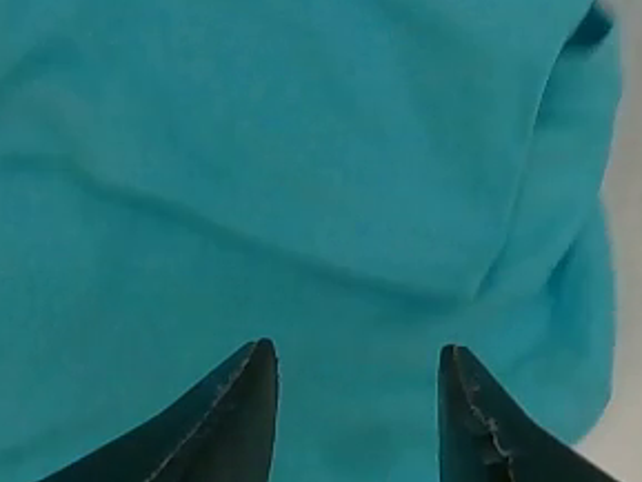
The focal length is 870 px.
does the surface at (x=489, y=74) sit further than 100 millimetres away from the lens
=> Yes
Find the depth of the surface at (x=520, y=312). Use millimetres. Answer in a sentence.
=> The distance from the camera to the surface at (x=520, y=312) is 300 millimetres.
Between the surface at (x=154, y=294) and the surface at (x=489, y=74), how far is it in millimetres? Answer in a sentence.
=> The real-world distance between the surface at (x=489, y=74) and the surface at (x=154, y=294) is approximately 137 millimetres.
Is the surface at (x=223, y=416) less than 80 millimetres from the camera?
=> No
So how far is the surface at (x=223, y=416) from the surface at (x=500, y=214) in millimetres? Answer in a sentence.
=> The segment joining the surface at (x=223, y=416) and the surface at (x=500, y=214) has a length of 206 millimetres.
